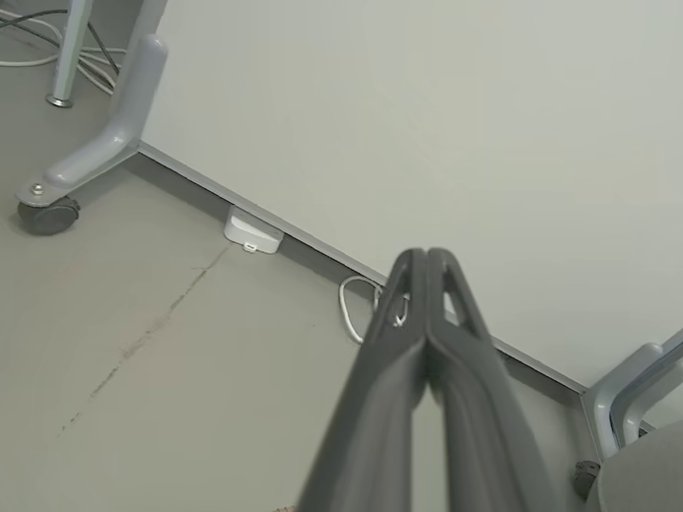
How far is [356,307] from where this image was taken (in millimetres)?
880

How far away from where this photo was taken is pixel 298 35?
66.0 cm

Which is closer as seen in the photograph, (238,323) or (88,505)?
(88,505)

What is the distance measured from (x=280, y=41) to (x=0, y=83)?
52.0 centimetres

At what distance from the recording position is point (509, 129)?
65.2 cm

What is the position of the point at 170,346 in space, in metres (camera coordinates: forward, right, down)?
(0.678, -0.214, 0.114)

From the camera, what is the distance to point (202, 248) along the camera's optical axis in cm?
82.2

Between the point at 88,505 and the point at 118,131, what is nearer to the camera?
the point at 88,505

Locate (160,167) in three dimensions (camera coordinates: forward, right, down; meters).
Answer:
(0.911, -0.311, -0.157)

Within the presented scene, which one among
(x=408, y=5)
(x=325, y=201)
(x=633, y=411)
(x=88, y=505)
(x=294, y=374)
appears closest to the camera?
(x=88, y=505)

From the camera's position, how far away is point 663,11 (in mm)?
517

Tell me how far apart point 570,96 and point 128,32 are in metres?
1.081

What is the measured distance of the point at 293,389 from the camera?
0.708m

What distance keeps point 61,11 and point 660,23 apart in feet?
3.847

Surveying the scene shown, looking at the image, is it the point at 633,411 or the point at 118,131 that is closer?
the point at 118,131

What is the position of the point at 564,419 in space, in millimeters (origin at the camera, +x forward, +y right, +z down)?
(920, 445, 334)

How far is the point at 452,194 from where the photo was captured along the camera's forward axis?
73.1 cm

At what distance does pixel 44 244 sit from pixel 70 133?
26.2 cm

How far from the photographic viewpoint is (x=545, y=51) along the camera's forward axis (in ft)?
1.913

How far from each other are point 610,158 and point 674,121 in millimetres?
98

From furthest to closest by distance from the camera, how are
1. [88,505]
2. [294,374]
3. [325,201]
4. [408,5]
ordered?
[325,201]
[294,374]
[408,5]
[88,505]

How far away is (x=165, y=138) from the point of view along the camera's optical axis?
2.633 feet

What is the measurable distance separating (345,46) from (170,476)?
559 millimetres
